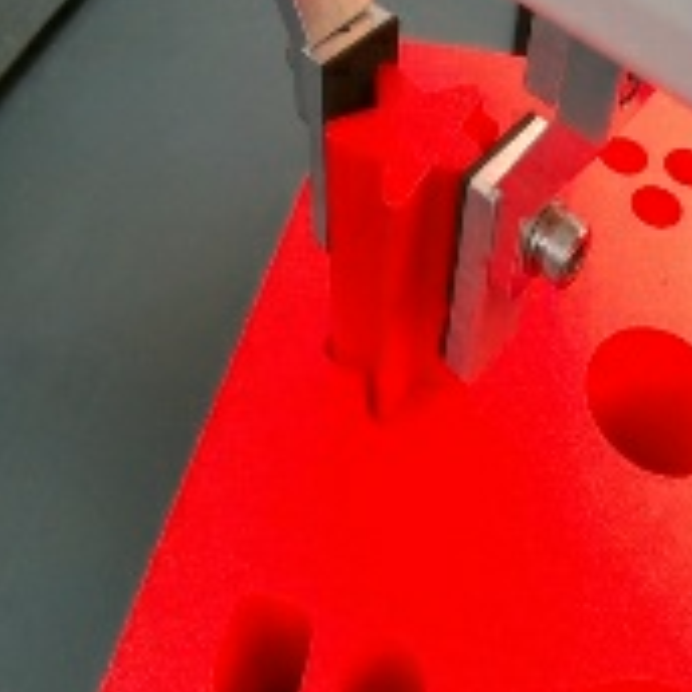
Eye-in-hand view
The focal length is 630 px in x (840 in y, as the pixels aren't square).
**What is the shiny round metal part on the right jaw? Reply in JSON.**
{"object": "bolt"}

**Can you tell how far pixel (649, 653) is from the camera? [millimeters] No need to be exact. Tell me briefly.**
Somewhere near 119 millimetres.

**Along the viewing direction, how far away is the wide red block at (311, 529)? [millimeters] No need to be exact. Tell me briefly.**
It's roughly 137 millimetres from the lens.

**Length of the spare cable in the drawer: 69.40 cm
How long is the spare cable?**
The spare cable is 69.40 cm long.

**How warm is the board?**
I can't tell the board's temperature from a photo.

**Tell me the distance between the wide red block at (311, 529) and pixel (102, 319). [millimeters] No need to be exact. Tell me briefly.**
I'd say 145 millimetres.

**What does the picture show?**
Metal gripper jaws hold a red star-shaped peg at a red board with several holes in it, above a dark grey surface.

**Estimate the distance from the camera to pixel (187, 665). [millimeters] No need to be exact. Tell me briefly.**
Looks like 123 millimetres.

